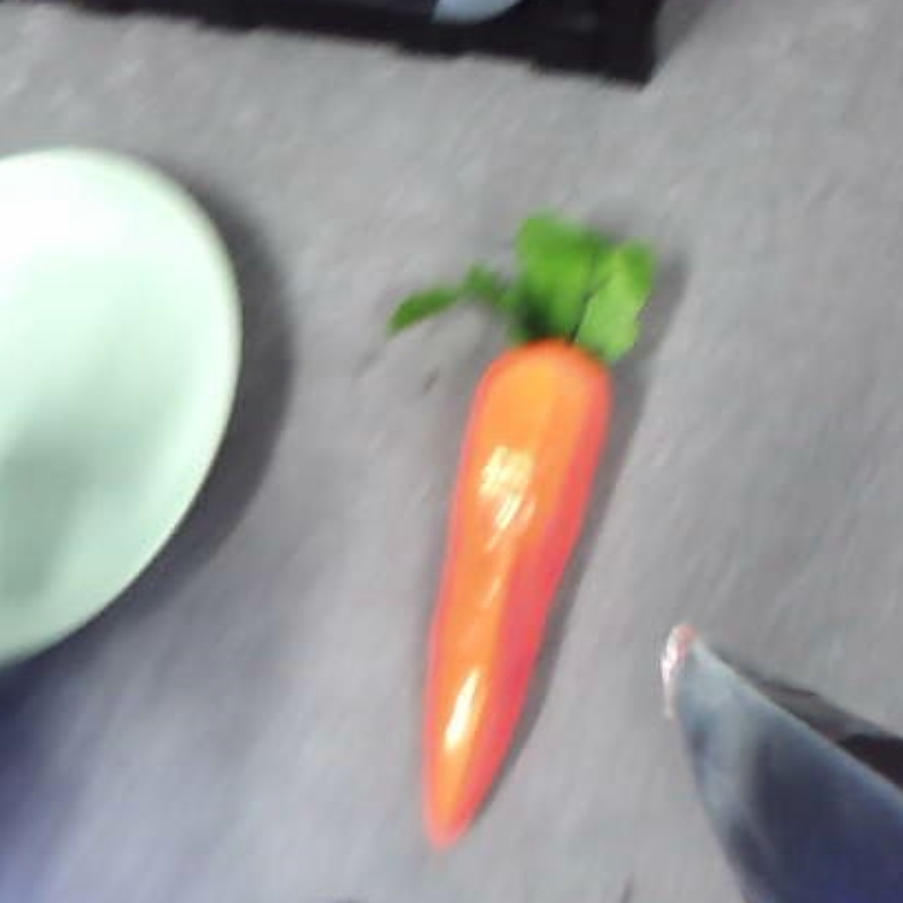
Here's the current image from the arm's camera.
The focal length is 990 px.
**Question:** So in this frame, is the gripper off to the right or the left of the carrot?
**Answer:** left

**Question:** To bring the carrot to the green plate seen at (14, 360), should the robot move it toward the left or the right side of the image?
**Answer:** left

